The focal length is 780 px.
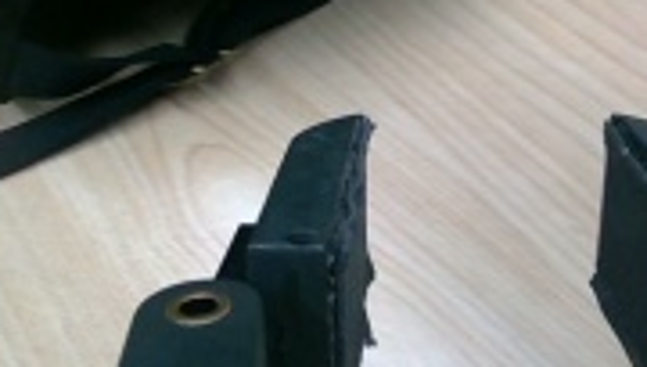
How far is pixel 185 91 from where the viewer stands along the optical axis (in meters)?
0.245

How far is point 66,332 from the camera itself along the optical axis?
0.197m

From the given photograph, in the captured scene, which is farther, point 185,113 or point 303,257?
point 185,113

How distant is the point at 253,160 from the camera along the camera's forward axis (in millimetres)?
226

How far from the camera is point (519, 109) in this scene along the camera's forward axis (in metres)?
0.228

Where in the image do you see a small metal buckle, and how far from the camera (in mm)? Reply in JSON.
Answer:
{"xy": [199, 62], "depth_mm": 244}

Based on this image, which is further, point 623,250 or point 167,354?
point 623,250

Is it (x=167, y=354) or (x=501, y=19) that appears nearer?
(x=167, y=354)

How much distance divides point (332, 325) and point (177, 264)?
0.135 metres

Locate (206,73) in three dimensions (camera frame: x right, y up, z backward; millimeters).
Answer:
(-36, 35, -249)

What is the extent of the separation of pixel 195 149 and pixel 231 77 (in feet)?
0.098

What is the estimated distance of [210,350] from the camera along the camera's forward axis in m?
0.066

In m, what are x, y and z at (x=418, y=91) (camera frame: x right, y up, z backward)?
(0.030, 0.028, -0.237)

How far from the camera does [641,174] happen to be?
0.088m

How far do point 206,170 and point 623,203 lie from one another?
146 millimetres

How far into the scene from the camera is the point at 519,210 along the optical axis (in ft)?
0.676

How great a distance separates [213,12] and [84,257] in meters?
0.085

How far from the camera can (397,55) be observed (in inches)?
9.74
